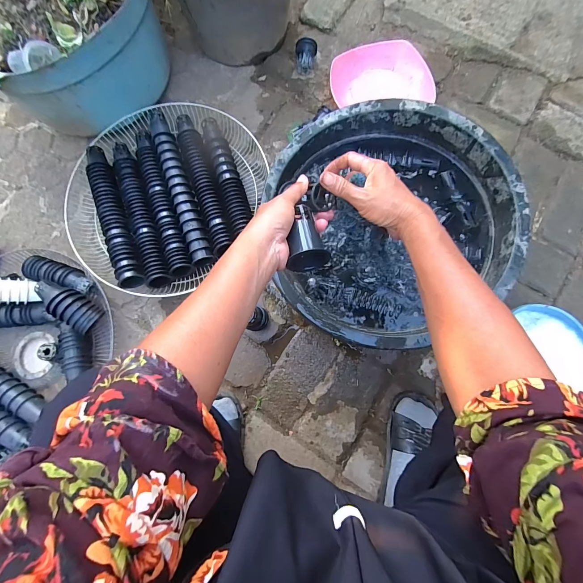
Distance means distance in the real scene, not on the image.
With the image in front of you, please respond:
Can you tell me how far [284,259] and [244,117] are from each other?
58.3 cm

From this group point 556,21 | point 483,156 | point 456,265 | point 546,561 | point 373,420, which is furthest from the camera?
point 556,21

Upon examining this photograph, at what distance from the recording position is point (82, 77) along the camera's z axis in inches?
21.77

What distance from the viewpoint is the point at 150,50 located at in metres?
0.64

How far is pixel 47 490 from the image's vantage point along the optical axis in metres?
0.16

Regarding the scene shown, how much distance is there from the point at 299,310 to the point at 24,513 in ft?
1.23

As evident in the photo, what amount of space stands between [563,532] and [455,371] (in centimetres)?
12.3

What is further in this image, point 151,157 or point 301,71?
point 301,71

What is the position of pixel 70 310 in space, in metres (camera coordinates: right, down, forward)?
(-0.419, 0.036, 0.570)

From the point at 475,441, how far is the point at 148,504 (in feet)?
0.78

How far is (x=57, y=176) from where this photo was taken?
737mm

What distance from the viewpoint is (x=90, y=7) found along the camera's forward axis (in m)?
0.56

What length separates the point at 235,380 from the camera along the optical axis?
24.67 inches

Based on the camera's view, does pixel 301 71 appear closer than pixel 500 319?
No

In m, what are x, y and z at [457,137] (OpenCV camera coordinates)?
(0.285, -0.265, 0.517)

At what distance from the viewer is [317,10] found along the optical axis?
2.597ft

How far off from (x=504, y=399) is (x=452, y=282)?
106mm

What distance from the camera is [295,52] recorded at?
760mm

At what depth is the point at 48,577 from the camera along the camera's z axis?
0.432 ft

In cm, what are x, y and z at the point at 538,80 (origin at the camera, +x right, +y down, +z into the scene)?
(58.7, -50.1, 71.4)

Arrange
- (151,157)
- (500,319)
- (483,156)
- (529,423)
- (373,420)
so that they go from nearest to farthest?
(529,423)
(500,319)
(483,156)
(373,420)
(151,157)

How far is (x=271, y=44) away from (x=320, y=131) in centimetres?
42.1

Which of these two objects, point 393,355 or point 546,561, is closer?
point 546,561
